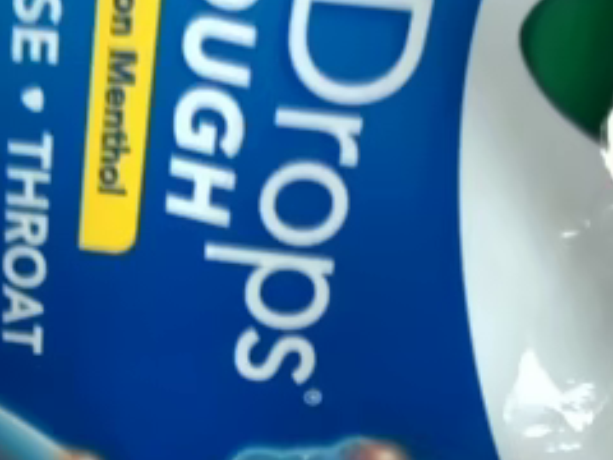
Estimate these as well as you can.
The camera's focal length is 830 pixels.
**From where this photo was taken, how far away is the spot at pixel (88, 103)? [cm] Return JSON.**
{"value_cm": 7.1}

**From where this photo was taken, how far away is the spot at pixel (177, 113)? [cm] Return JSON.**
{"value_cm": 7.2}

**From where this photo was taken, how far away is the spot at pixel (583, 37)? [cm] Return JSON.**
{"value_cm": 7.3}

**From where this photo was taken, how far away is the spot at pixel (185, 325)? [cm] Return JSON.**
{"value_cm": 8.0}

**From where this photo was taken, how far away is the spot at pixel (174, 438)? [cm] Return JSON.**
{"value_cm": 8.6}

**From where this photo was taken, how far away is the spot at pixel (404, 320)? [cm] Return JSON.**
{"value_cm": 8.2}

**how about the spot at pixel (402, 118), is it farther than 20 cm from the camera
Return JSON.**
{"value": false}

**Distance, the spot at pixel (174, 438) to the spot at pixel (185, 325)? [cm] Return JSON.**
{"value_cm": 1.4}

